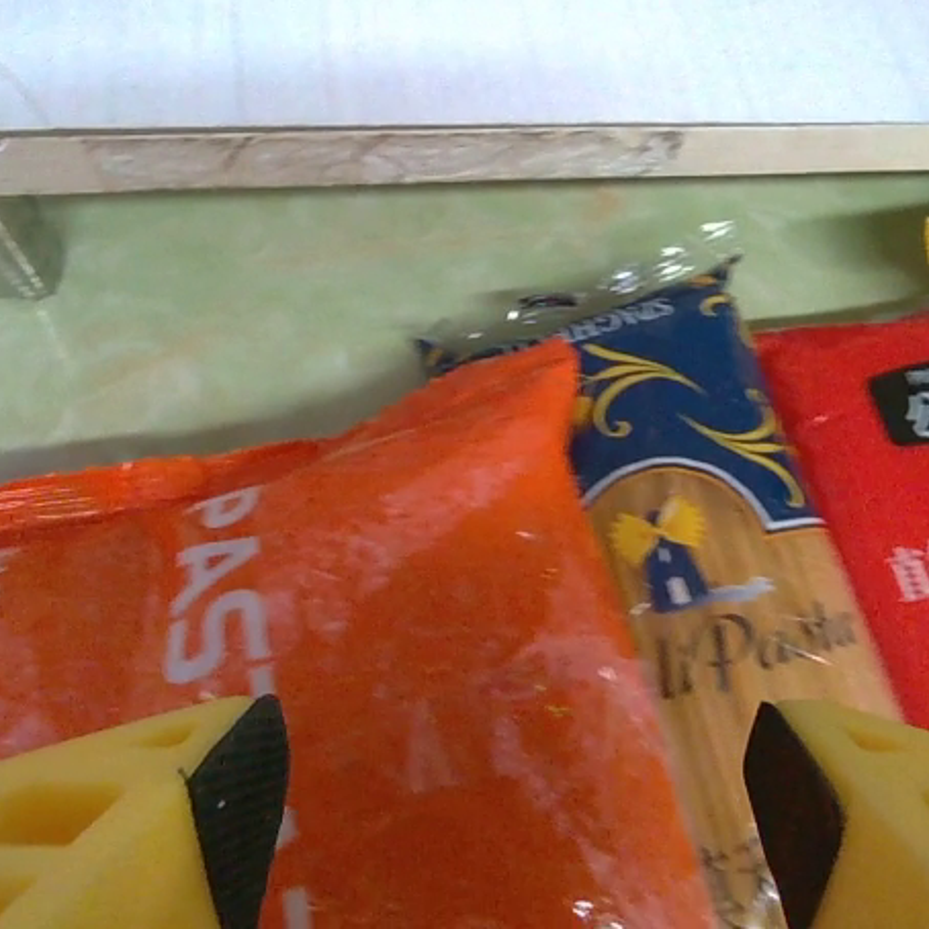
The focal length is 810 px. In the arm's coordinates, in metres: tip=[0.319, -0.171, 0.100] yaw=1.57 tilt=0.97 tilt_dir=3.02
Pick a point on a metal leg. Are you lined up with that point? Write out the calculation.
Metal leg: pixel (5, 244)
Spot straight below the gripper: (486, 717)
Offset right in the image ≈ -0.111 m
Offset up in the image ≈ 0.104 m
Image right, in the arm's axes = (cos(yaw), sin(yaw)) = (cos(1.57), sin(1.57)) = (0.001, 1.000)
Image up, in the arm's axes = (-sin(yaw), cos(yaw)) = (-1.000, 0.001)
Move = offset right × image right + offset up × image up = -0.111 × (0.001, 1.000) + 0.104 × (-1.000, 0.001) = (-0.104, -0.111) m
Target = tip + move = (0.319, -0.171) + (-0.104, -0.111) = (0.215, -0.282) m
Distance to move = √((-0.104)² + (-0.111)²) = 0.152 m
Lined up (within 0.02 m)? 0.152 ≥ 0.02, so no
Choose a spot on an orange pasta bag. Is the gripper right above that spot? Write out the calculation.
Orange pasta bag: pixel (400, 576)
Spot straight below the gripper: (486, 717)
Offset right in the image ≈ -0.015 m
Offset up in the image ≈ 0.021 m
Image right, in the arm's axes = (cos(yaw), sin(yaw)) = (cos(1.57), sin(1.57)) = (0.001, 1.000)
Image up, in the arm's axes = (-sin(yaw), cos(yaw)) = (-1.000, 0.001)
Move = offset right × image right + offset up × image up = -0.015 × (0.001, 1.000) + 0.021 × (-1.000, 0.001) = (-0.021, -0.015) m
Target = tip + move = (0.319, -0.171) + (-0.021, -0.015) = (0.298, -0.186) m
Distance to move = √((-0.021)² + (-0.015)²) = 0.026 m
Lined up (within 0.02 m)? 0.026 ≥ 0.02, so no
